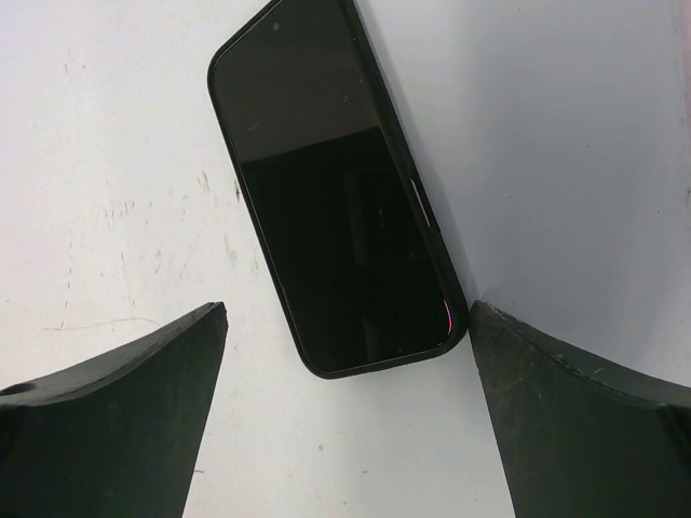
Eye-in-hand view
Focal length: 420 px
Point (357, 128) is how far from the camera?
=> 0.16 meters
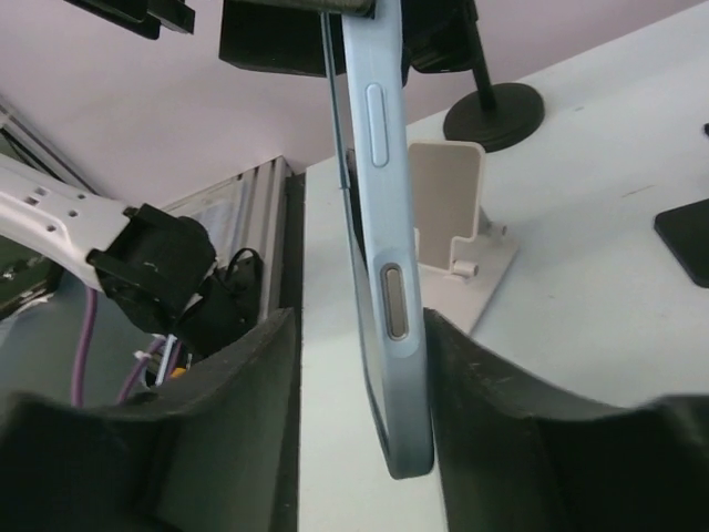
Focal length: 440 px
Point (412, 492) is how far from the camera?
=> 0.28 meters
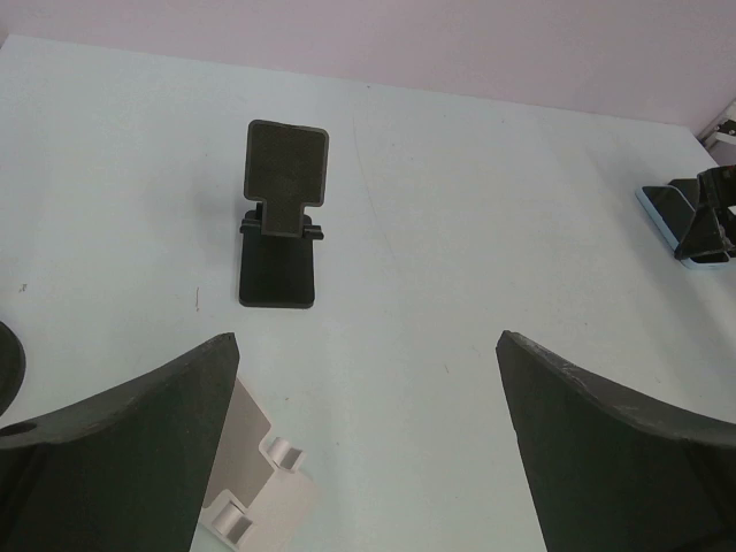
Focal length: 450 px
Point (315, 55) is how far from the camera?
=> 0.62 meters
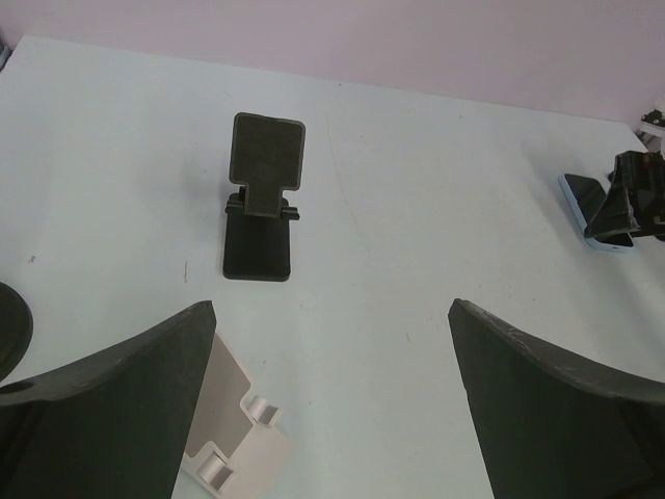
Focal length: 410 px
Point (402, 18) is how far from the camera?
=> 0.60 meters
